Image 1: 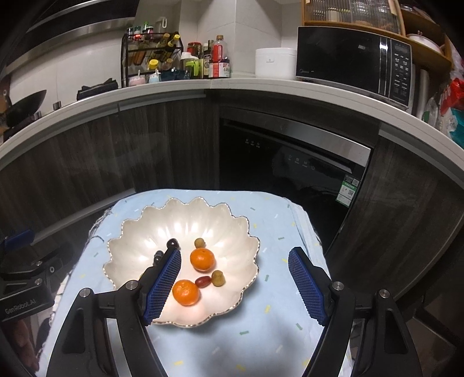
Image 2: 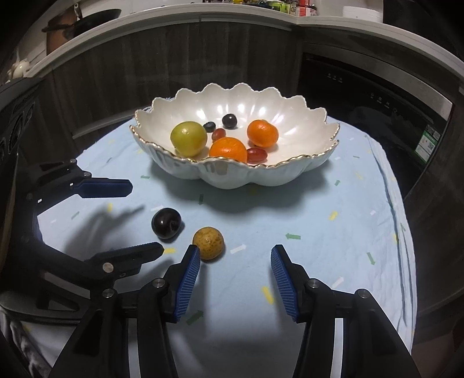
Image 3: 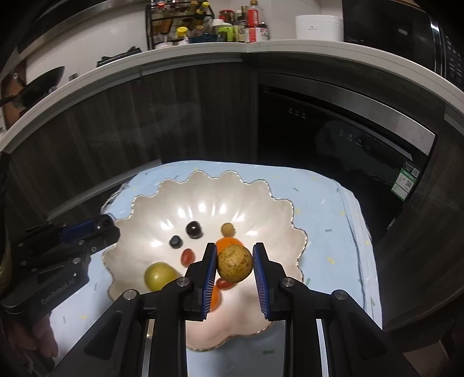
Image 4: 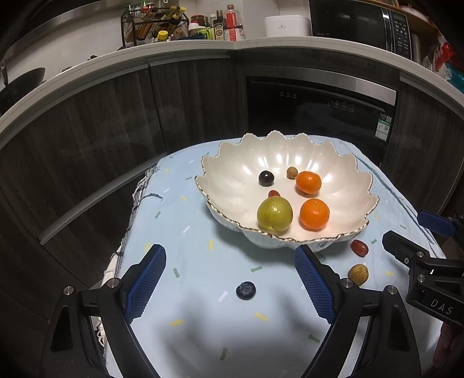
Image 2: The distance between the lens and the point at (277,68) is 561 mm.
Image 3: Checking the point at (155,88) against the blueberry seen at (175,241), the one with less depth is the blueberry seen at (175,241).
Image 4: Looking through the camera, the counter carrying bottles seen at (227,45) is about 503 mm away.
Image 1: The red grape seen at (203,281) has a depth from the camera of 284 mm.
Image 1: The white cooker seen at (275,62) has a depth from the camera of 596 mm.
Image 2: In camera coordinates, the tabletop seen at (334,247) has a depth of 149 mm.
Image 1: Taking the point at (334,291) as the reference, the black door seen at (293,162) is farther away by 447 mm.
